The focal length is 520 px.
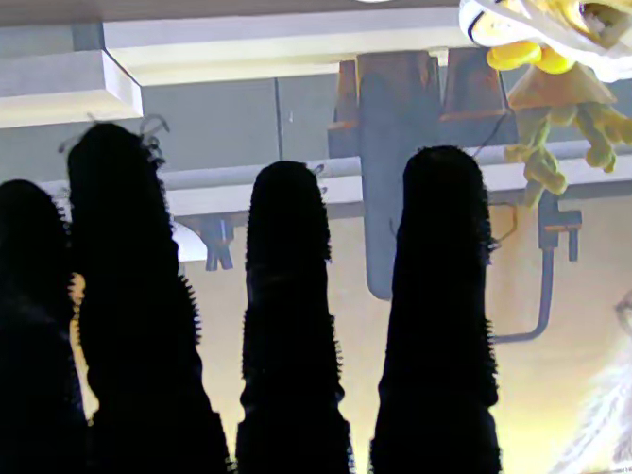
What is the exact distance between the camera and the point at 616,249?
608 millimetres

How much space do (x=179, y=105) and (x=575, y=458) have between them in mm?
571

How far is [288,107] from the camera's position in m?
0.535

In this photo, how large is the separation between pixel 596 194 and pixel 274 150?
1.129 ft

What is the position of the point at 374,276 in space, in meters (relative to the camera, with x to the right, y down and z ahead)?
(0.060, 0.042, 0.576)

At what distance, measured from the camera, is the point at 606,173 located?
1.959 feet

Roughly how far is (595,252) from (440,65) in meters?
0.262

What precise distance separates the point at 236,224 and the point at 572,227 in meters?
0.357

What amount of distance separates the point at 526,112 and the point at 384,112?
0.148 meters

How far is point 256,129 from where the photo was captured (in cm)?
53.4

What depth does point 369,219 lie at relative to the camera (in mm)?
568

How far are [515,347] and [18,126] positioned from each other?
57.2 centimetres

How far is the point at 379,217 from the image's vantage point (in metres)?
0.569

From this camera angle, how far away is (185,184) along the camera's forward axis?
0.532 m

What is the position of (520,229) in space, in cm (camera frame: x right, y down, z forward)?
(21.2, -0.8, 59.0)

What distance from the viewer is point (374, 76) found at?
1.781 ft

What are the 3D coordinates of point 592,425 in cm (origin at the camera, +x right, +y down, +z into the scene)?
(29.4, 20.4, 61.4)

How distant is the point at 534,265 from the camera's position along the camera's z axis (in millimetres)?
598
